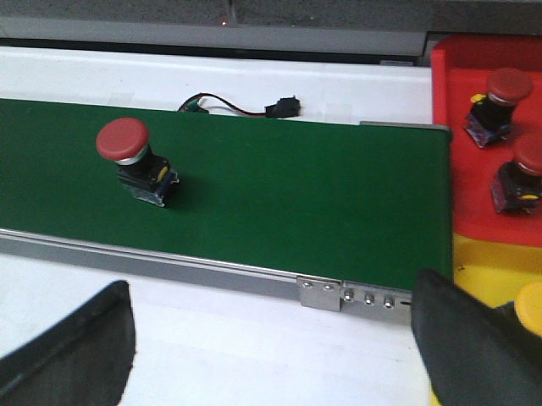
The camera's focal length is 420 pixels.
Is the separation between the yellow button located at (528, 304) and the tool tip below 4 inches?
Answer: no
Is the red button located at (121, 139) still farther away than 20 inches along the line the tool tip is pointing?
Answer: no
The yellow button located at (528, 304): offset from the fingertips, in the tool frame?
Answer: 6 inches to the right; 4 inches down; 5 inches forward
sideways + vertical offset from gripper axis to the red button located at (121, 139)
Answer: 4 inches to the left; 0 inches up
